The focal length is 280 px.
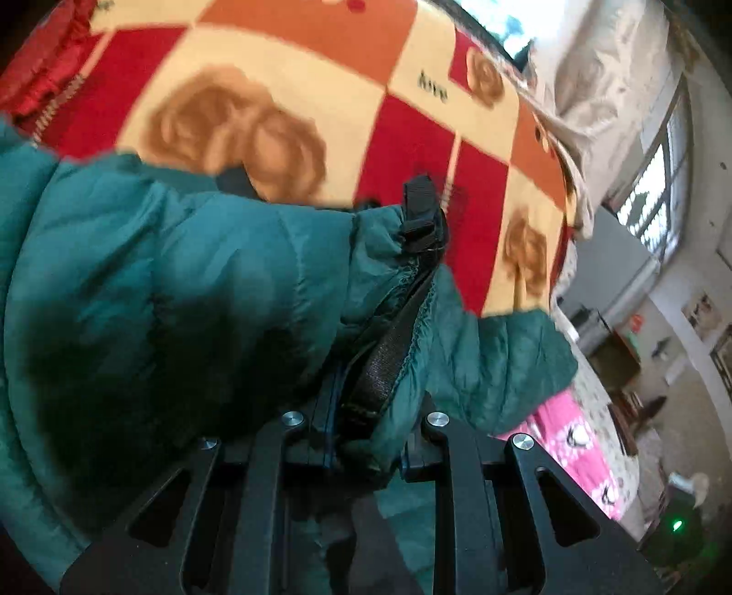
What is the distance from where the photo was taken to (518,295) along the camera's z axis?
1.609 feet

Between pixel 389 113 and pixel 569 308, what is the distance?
96.6cm

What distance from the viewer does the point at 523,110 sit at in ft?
1.29

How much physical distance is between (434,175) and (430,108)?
10.0 centimetres

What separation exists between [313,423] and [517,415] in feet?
1.11

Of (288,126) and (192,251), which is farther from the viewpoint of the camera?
(288,126)

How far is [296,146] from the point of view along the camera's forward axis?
25.5cm

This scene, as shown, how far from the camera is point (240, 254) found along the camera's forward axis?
3.74 inches

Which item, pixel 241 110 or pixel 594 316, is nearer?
pixel 241 110

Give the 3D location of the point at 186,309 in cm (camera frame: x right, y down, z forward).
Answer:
(-6.2, 0.3, 8.5)

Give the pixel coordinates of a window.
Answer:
(654, 202)

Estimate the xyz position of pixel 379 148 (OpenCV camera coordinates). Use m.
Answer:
(0.020, -0.180, 0.300)

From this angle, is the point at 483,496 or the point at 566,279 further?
the point at 566,279

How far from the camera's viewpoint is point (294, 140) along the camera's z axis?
25.2 cm

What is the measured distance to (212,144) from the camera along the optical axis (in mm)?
214

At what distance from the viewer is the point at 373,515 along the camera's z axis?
0.14m

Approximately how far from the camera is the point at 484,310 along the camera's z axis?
1.492 ft

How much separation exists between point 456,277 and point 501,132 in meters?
0.28
